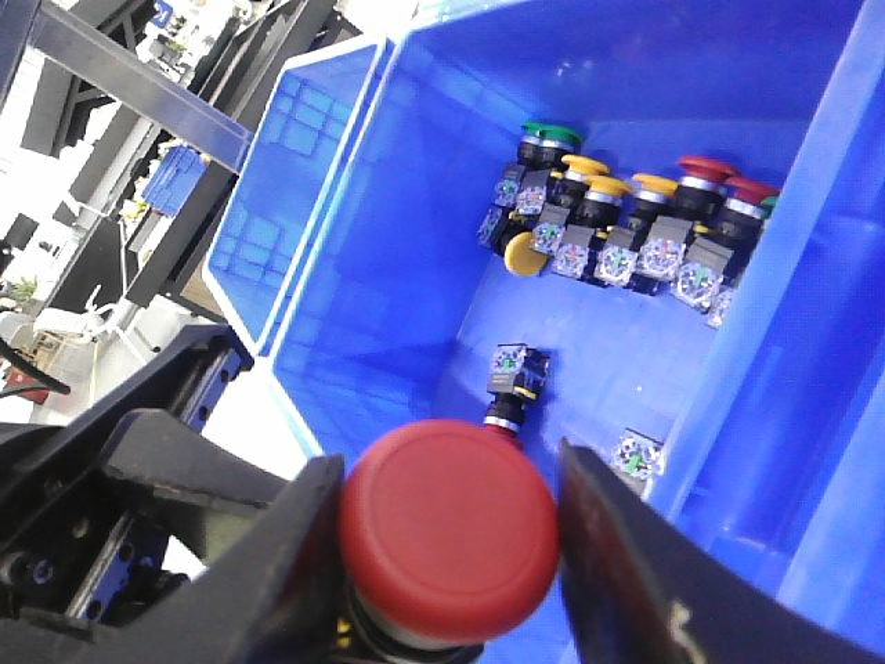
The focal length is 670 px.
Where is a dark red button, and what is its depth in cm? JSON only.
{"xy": [450, 533], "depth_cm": 9.8}
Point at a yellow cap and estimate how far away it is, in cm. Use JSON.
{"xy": [523, 262], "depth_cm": 59.2}
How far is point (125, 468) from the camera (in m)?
0.160
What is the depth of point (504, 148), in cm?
64.9
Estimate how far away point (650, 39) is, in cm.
39.2
